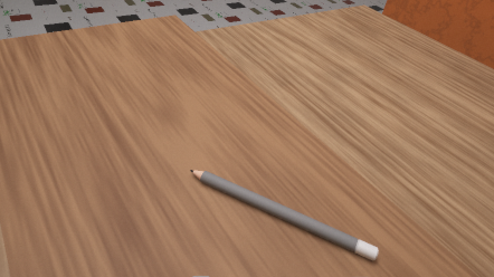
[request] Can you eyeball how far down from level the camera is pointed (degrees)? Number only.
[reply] 43
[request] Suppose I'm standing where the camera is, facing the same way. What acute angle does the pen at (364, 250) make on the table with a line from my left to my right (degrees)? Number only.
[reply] 26
